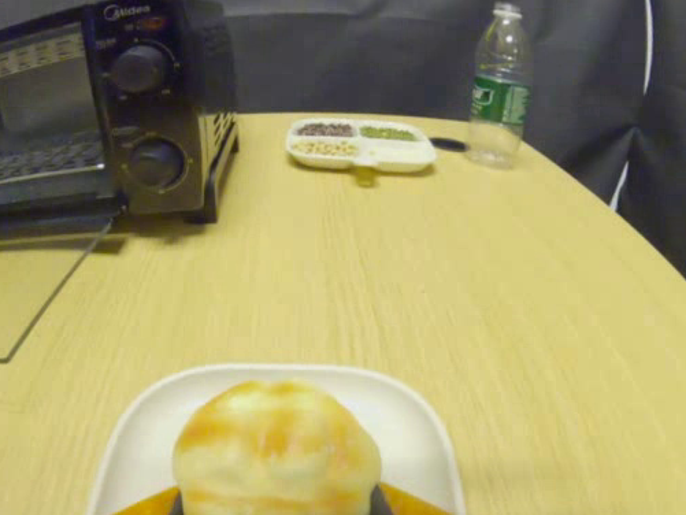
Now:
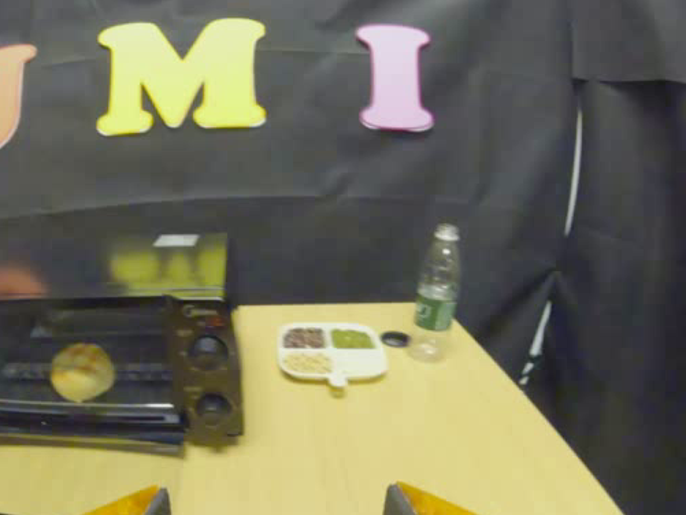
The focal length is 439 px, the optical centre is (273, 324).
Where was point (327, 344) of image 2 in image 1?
[355, 135]
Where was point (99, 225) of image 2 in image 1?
hidden
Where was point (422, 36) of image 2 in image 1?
out of view
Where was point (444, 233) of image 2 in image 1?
[505, 19]
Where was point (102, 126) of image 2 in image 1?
out of view
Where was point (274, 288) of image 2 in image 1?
[295, 103]
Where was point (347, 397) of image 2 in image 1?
[378, 188]
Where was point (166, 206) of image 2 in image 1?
hidden
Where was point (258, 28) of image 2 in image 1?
out of view
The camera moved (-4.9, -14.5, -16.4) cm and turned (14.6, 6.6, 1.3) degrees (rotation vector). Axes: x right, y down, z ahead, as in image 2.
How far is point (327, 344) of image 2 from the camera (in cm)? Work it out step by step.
Match in image 1: (355, 135)
Lens distortion: too large to triangulate
Depth by eye ≈ 63.8 cm
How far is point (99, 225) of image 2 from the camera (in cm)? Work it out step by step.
Match in image 1: hidden, so can't triangulate
Depth by eye ≈ 87.6 cm
